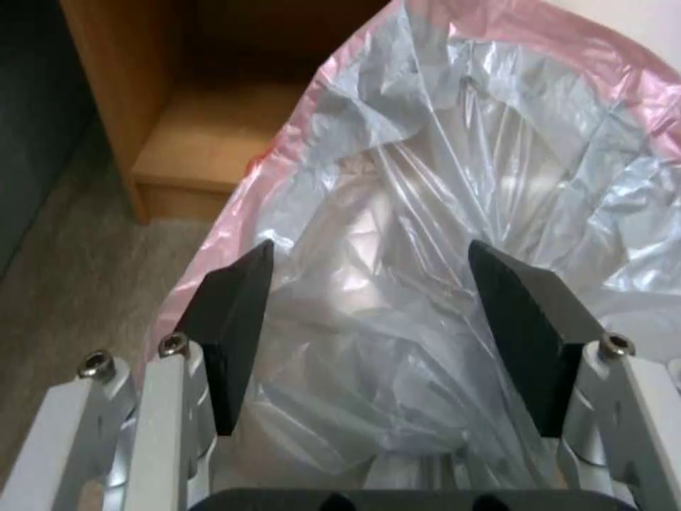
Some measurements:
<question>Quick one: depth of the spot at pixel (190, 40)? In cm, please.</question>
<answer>58.4 centimetres</answer>
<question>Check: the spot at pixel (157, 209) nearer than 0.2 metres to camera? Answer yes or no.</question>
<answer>No</answer>
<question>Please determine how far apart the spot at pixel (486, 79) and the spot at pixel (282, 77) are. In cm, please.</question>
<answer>50.2 centimetres</answer>
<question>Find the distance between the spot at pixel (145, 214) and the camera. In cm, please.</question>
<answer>48.1 centimetres</answer>
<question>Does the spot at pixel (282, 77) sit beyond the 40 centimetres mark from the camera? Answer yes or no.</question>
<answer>Yes</answer>
